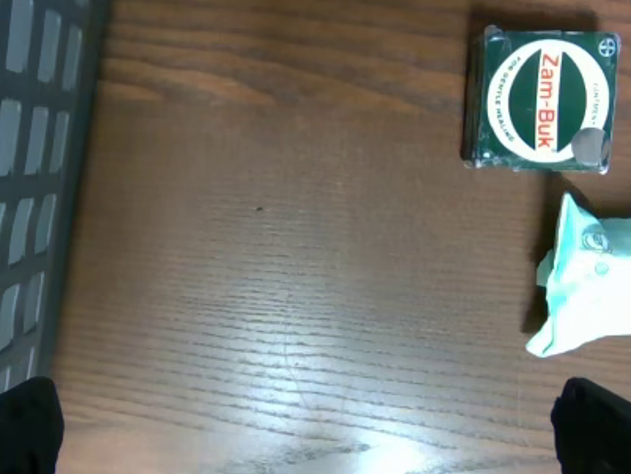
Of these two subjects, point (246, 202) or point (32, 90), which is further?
point (246, 202)

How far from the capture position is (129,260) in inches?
10.89

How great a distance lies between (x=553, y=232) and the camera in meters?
0.27

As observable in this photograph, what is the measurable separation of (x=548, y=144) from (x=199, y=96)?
0.17m

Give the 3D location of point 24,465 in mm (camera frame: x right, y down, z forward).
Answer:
(-50, 39, 87)

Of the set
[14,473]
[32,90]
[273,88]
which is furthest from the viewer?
[273,88]

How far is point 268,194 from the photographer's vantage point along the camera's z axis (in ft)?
0.88

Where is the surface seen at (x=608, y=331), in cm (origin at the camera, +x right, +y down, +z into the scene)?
(13.8, 4.5, 24.4)

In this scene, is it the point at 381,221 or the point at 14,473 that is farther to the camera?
the point at 381,221

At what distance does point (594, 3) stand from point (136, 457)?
343 mm

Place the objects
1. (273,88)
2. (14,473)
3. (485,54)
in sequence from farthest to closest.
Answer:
(273,88), (485,54), (14,473)

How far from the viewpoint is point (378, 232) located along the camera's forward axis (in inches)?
10.61

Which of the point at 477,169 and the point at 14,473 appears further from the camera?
the point at 477,169

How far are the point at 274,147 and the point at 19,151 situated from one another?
0.12 meters

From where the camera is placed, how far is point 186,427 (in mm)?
287

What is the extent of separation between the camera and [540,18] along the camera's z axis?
253mm

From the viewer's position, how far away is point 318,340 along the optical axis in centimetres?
27.8

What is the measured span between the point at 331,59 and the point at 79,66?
12.3 centimetres

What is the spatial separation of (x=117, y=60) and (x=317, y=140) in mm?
113

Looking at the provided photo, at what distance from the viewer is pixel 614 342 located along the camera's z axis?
27.3cm

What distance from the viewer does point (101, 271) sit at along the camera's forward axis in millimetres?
278

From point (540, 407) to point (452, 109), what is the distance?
16.6 centimetres

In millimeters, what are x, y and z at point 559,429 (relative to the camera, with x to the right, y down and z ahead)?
(44, 34, 93)
